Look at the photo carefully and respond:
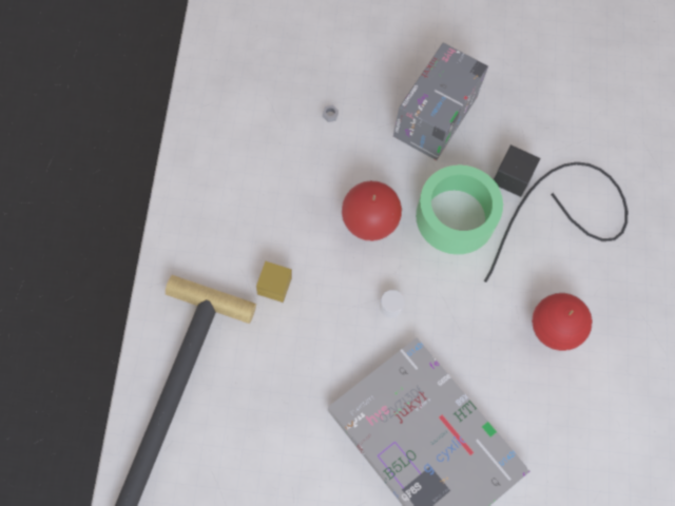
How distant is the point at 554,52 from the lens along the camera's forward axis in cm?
123.9

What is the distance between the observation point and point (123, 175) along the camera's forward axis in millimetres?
2036

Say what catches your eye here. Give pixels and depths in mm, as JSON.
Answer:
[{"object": "cube", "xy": [516, 170], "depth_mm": 1126}, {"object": "box", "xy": [439, 100], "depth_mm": 1115}]

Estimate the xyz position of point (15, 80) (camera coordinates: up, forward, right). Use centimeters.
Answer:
(41.7, 211.3, -77.9)

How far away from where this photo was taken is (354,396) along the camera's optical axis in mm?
1036

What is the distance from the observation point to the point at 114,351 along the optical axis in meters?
1.89

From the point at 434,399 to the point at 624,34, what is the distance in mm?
594

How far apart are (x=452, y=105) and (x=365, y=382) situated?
36.0 cm

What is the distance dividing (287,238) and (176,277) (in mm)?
150

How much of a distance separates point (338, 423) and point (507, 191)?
375 mm

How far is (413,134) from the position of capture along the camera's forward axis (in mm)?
1147

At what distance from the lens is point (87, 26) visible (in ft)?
7.13

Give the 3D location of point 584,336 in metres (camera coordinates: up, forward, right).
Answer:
(-0.098, 1.046, 0.288)

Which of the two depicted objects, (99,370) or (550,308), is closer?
(550,308)

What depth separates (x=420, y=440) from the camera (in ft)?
3.35

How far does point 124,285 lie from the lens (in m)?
1.94

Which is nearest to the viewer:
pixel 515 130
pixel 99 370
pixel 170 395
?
pixel 170 395
